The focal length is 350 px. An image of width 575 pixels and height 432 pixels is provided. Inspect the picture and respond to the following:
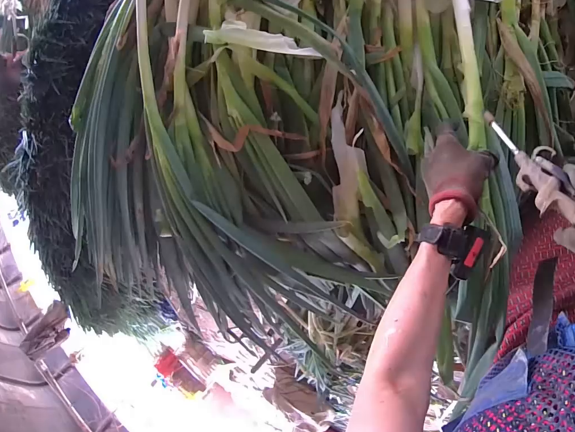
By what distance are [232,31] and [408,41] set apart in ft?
1.014

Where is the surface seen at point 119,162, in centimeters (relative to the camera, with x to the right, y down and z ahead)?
(-36.7, -9.6, 67.5)

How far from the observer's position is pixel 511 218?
0.429m

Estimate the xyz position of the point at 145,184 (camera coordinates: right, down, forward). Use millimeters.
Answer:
(-325, -57, 740)

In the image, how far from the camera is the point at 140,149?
67.5 cm

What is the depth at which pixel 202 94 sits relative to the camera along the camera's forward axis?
62.9 cm

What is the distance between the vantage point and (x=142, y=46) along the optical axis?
0.546m

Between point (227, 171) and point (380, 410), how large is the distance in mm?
474

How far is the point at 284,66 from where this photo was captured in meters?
0.561

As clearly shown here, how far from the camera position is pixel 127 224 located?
74.8 cm

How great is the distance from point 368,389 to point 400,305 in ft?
0.320

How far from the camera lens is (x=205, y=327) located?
2637 mm

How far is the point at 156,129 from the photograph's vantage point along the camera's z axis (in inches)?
23.21

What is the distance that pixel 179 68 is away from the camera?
1.799ft

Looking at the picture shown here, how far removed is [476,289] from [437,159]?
0.664 feet

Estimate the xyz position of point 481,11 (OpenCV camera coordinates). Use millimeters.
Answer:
(307, -354, 455)
